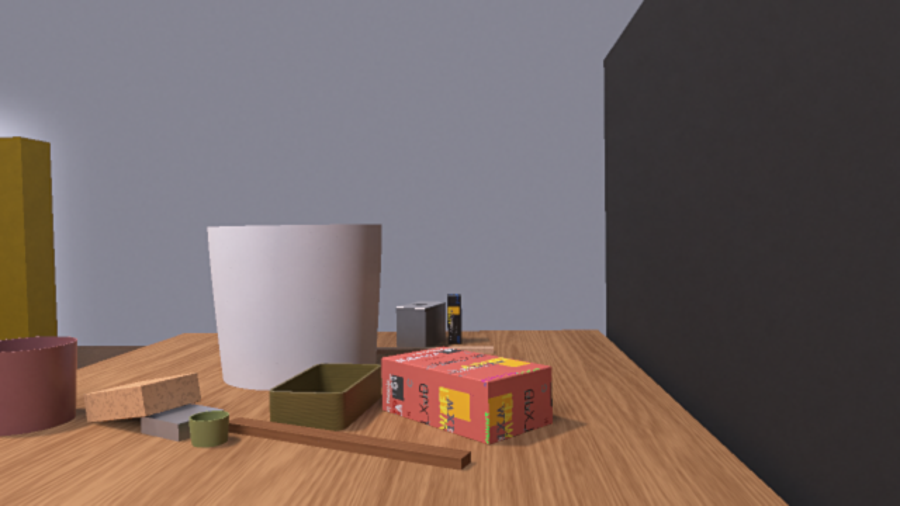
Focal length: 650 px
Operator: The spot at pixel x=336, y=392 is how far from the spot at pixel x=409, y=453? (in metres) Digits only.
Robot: 0.110
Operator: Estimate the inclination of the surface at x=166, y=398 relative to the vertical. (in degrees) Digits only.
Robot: 11
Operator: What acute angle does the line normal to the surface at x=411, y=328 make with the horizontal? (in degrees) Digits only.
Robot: 0
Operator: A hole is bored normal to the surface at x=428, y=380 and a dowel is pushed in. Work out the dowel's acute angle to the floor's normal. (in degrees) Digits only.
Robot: 90
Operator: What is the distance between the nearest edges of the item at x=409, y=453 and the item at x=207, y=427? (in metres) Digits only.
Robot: 0.011
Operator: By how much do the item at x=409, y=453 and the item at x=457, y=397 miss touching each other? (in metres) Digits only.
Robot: 0.040
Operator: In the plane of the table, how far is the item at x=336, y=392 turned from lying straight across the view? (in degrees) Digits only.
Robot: 80
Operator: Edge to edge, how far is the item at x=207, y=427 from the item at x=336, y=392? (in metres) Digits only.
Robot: 0.039
